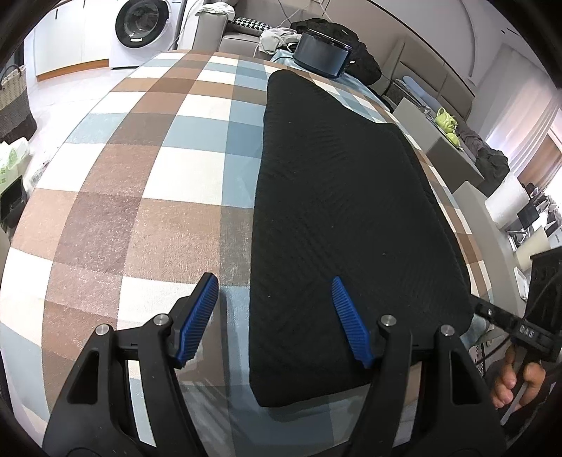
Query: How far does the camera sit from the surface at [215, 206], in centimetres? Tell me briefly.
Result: 19.7 cm.
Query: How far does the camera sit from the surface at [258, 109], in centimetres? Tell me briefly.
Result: 32.7 cm.
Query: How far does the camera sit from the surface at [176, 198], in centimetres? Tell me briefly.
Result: 18.7 cm.
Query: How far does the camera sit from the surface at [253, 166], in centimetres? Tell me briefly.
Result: 24.3 cm.
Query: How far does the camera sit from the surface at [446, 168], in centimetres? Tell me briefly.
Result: 82.9 cm.
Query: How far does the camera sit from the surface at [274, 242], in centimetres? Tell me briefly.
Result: 15.1 cm.
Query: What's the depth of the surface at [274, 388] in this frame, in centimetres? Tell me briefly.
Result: 9.3 cm, roughly.
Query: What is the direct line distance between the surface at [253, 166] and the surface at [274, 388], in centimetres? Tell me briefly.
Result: Approximately 21.7 cm.
